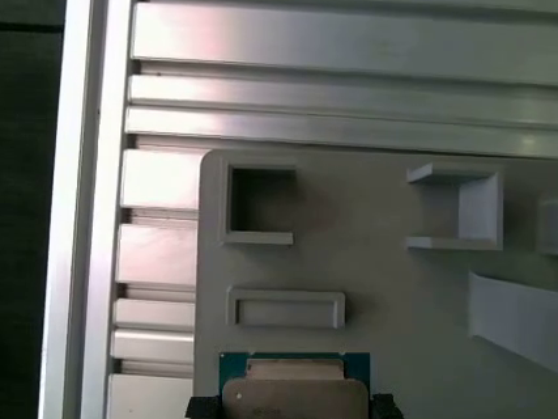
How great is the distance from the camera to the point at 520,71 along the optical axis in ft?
0.927

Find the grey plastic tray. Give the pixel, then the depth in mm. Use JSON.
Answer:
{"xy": [396, 313], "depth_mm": 269}

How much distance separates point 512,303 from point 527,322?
1.4 cm

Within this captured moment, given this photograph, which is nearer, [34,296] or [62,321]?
[62,321]

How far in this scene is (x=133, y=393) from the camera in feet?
0.889

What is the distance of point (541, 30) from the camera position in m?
0.284

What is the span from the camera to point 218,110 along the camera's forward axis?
0.278 metres

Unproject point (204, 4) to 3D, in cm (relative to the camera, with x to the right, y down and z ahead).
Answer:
(-4.0, -11.1, 28.0)

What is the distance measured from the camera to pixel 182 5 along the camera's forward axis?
27.9 cm

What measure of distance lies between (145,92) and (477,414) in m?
0.243

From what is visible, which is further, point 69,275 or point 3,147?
point 3,147

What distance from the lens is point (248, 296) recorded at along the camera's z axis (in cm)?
25.6

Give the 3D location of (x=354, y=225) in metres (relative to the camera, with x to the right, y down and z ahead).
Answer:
(0.039, 0.008, 0.270)

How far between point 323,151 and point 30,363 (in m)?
1.047

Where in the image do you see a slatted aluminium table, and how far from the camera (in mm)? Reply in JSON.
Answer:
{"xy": [370, 38], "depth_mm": 281}

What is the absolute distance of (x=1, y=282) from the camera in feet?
3.591

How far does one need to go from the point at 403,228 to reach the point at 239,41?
132 mm

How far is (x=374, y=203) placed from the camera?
10.68 inches

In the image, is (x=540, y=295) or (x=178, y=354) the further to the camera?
(x=178, y=354)
